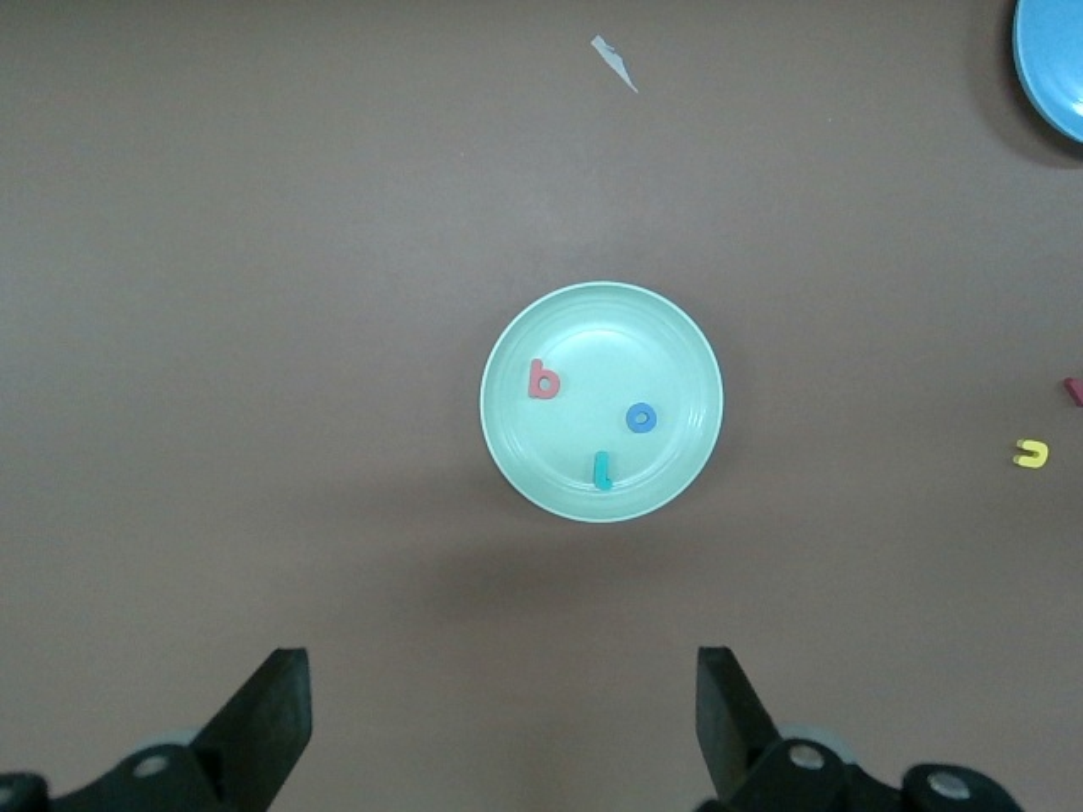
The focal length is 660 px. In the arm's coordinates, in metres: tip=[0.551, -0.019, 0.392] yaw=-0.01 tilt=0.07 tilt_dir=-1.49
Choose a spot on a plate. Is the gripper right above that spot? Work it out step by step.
Plate: pixel (603, 398)
Where the gripper would land: (531, 415)
Gap right in the picture ≈ 0.060 m
Gap up in the picture ≈ 0.013 m
Picture right, in the arm's axes = (cos(yaw), sin(yaw)) = (cos(-0.01), sin(-0.01)) = (1.000, -0.010)
Picture up, in the arm's axes = (-sin(yaw), cos(yaw)) = (0.010, 1.000)
Move = gap right × picture right + gap up × picture up = 0.060 × (1.000, -0.010) + 0.013 × (0.010, 1.000) = (0.060, 0.012) m
Goal = tip + move = (0.551, -0.019) + (0.060, 0.012) = (0.611, -0.007) m
Length of the move = √(0.060² + 0.012²) = 0.061 m
Lined up (within 0.02 m)? 0.061 ≥ 0.02, so no
